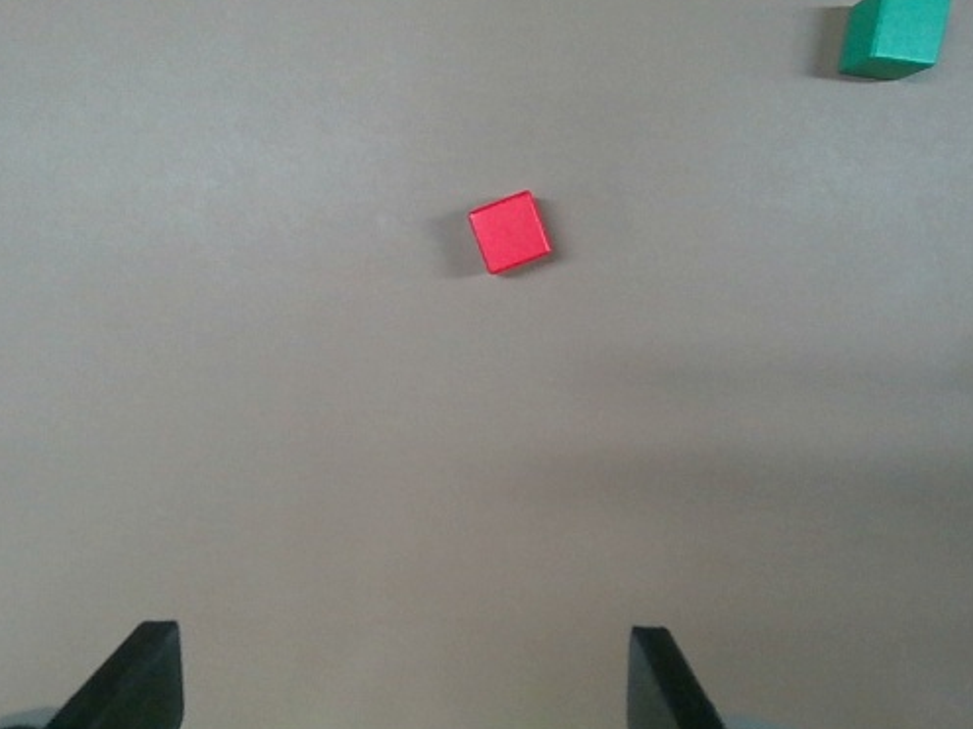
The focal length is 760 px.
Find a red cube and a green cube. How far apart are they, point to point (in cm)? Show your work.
Red cube: pixel (509, 230), depth ≈ 57.4 cm
Green cube: pixel (895, 32), depth ≈ 54.5 cm
Difference in the image plane ≈ 31.1 cm
Depth difference = 57.4 - 54.5 = 2.9 cm
Distance = sqrt(difference in the image plane^2 + depth difference^2) = sqrt(31.1^2 + 2.9^2) = 31.2 cm
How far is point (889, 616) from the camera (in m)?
0.673
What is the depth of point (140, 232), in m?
0.625
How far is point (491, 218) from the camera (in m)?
0.573
